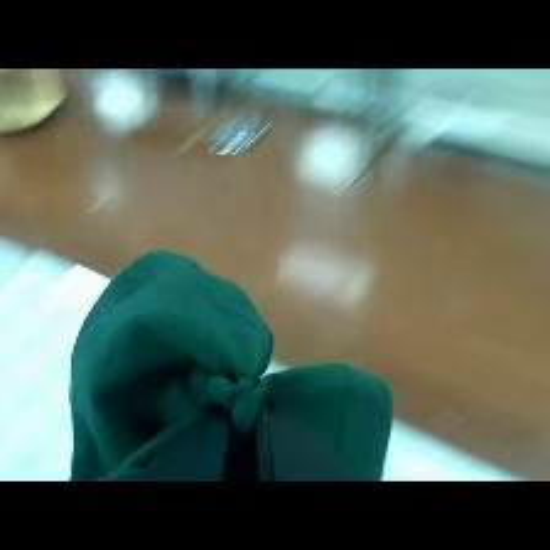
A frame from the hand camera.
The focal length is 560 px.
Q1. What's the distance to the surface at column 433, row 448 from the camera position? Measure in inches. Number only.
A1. 26.3

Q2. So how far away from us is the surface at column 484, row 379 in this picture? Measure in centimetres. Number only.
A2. 72.3

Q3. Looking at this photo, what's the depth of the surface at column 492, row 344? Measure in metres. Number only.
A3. 0.757

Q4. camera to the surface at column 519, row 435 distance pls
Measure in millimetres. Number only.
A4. 671

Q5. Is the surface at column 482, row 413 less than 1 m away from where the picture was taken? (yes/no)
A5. Yes.

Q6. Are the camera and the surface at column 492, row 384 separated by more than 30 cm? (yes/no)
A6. Yes.

